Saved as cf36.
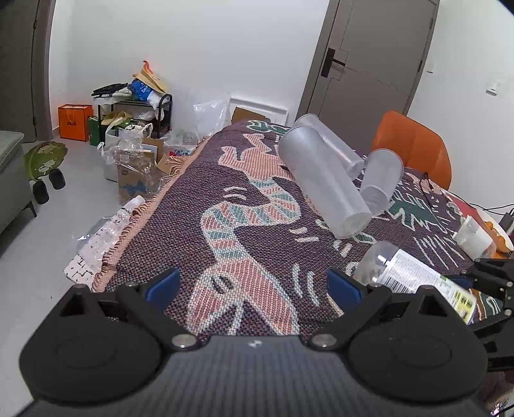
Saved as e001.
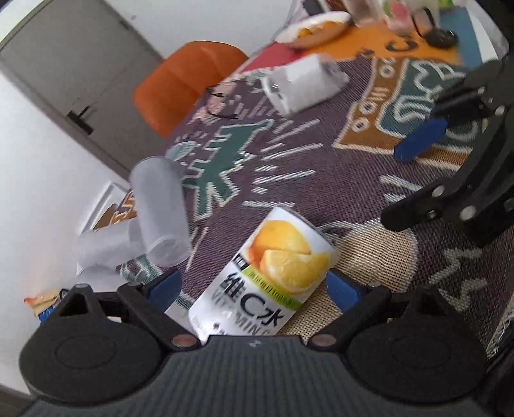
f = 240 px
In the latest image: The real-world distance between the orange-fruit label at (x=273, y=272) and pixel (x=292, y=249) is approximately 0.018 m.
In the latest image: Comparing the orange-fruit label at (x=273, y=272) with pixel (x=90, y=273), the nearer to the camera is the orange-fruit label at (x=273, y=272).
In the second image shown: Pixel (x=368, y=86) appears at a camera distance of 0.258 m.
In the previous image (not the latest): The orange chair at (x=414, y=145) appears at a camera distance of 0.846 m.
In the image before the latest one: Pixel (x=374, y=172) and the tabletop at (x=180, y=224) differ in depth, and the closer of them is the tabletop at (x=180, y=224).
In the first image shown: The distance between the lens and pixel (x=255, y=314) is 0.186 m.
